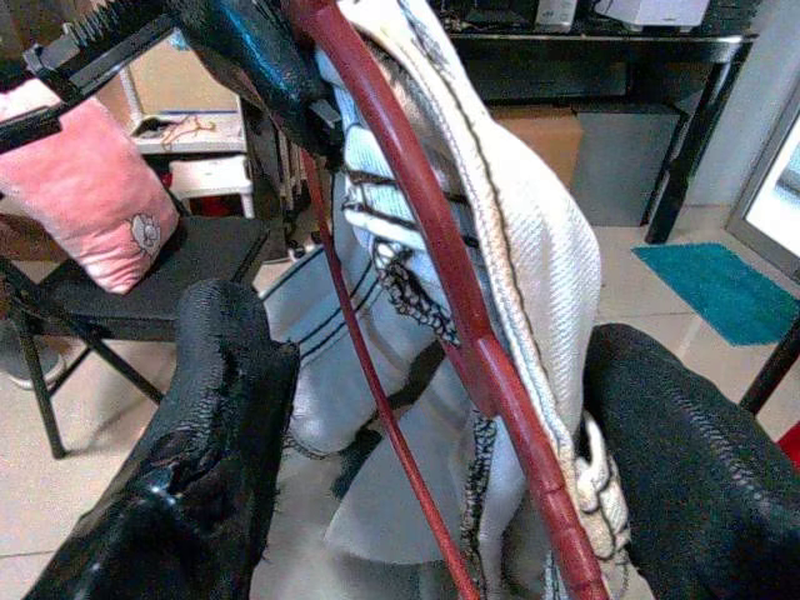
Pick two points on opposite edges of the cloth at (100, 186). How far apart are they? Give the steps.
Real span: about 20.9 cm
Endpoints: (51, 235), (137, 150)
Span in pixels = sqrt((137 - 51)^2 + (235 - 150)^2) = 121 px
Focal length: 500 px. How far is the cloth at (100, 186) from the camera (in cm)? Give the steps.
Distance from the camera = focal length * real span / span in pixels = 500 * 20.9 / 121 = 86.4 cm
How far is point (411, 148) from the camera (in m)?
0.066
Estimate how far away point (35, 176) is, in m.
0.801
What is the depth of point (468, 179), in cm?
7.1
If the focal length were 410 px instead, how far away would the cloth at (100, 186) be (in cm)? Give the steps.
Distance from the camera = focal length * real span / span in pixels = 410 * 20.9 / 121 = 70.8 cm
